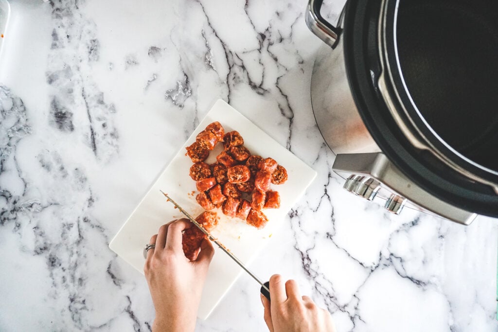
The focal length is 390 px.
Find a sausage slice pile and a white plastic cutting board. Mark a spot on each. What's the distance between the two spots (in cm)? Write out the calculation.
Sausage slice pile: pixel (234, 176), depth ≈ 59.4 cm
White plastic cutting board: pixel (227, 226), depth ≈ 63.6 cm
Gap across the image ≈ 8.4 cm
Depth gap = 63.6 - 59.4 = 4.2 cm
Straight-line distance = √(gap across the image² + depth gap²) = √(8.4² + 4.2²) = 9.4 cm
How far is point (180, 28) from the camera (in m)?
0.642
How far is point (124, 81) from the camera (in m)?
0.643
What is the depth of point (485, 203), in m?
0.392
